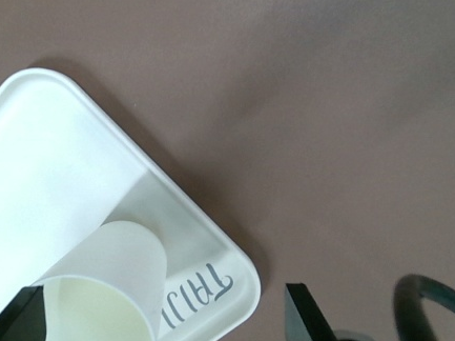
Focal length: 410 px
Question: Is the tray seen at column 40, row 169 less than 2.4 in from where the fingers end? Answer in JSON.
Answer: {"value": false}

